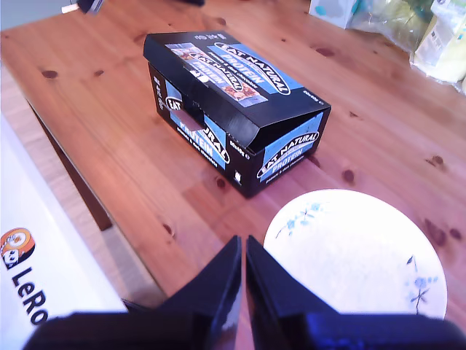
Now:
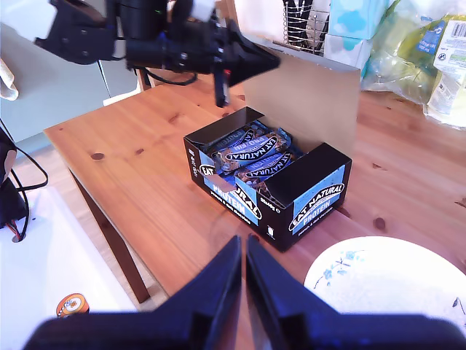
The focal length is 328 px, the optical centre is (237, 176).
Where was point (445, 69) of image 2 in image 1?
[442, 15]
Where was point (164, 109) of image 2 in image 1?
[129, 25]
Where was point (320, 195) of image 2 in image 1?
[293, 142]
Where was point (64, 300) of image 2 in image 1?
[7, 234]
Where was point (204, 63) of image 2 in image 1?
out of view
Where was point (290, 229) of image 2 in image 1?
[258, 176]
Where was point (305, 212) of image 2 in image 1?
[275, 160]
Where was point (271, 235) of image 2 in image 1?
[238, 180]
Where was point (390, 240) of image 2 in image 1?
[357, 195]
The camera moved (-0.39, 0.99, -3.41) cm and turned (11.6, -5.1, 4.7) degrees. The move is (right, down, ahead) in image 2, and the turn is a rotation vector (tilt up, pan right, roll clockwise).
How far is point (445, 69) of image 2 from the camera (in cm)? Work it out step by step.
In image 1: (442, 15)
Lens distortion: small
Corrected for the turn = (442, 15) rotated by (-11.6, 5.1, -4.7) degrees = (455, 68)
Parallax in x = 455 - 445 = 10 px
Pixels from centre = 455 - 237 = 218 px
Depth = (focal length · move right - pixels from centre · move ahead) / parallax = (328 · (-0.39) - 218 · (-3.41)) / 10 = (-127.92 - (-743.38)) / 10 = 615.46 / 10 = 61.5 cm
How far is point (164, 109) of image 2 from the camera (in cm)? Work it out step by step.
In image 1: (129, 25)
Lens distortion: small
Corrected for the turn = (129, 25) rotated by (-11.6, 5.1, -4.7) degrees = (158, 109)
Parallax in x = 158 - 164 = -6 px, too small to triangulate
Estimated depth ≈ 82.5 cm
